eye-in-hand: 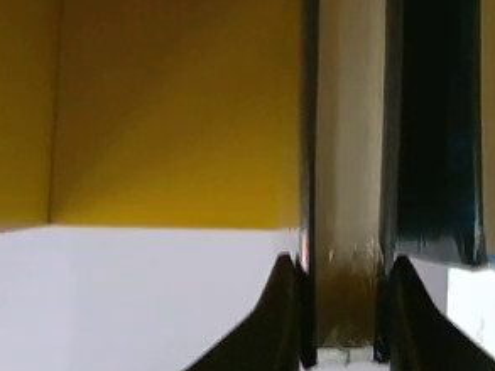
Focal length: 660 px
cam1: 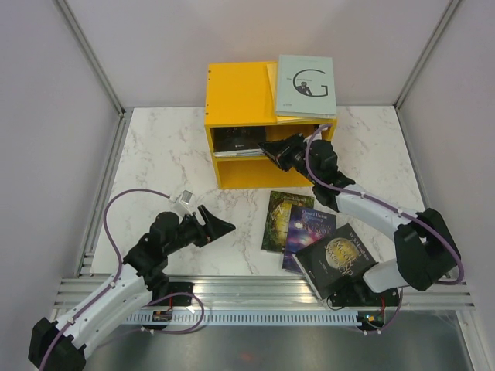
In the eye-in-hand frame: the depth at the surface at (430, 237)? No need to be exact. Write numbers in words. fourteen centimetres
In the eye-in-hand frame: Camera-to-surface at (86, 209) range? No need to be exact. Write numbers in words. twenty-seven centimetres
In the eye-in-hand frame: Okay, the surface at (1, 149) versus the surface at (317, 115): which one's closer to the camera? the surface at (317, 115)
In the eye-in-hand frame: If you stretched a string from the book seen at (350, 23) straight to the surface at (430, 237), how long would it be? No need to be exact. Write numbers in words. five centimetres
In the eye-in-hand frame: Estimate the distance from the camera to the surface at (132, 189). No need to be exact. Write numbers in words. twenty-seven centimetres
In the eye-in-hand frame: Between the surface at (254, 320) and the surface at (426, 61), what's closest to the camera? the surface at (254, 320)
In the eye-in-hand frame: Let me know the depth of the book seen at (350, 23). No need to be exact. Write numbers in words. twelve centimetres
